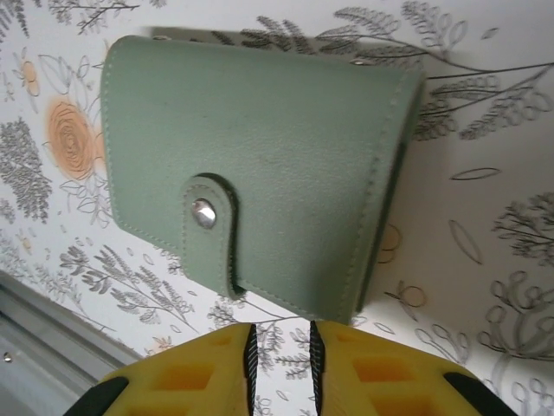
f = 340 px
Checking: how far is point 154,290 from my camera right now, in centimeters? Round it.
17 cm.
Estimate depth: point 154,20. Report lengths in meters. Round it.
0.13 m.
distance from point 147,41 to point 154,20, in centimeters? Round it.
2 cm.
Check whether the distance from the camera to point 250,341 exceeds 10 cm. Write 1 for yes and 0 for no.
0
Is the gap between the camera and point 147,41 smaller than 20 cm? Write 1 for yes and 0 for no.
1
